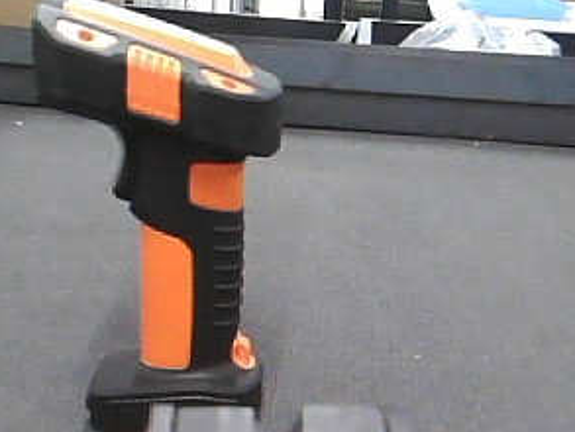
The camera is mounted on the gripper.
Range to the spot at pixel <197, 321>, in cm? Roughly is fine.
41 cm
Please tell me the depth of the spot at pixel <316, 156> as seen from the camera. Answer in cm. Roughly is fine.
86 cm
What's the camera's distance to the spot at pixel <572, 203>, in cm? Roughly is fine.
77 cm
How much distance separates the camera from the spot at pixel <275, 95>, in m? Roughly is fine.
0.37 m
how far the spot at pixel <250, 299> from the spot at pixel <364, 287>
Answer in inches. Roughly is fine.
3 in
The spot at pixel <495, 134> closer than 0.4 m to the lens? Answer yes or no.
no
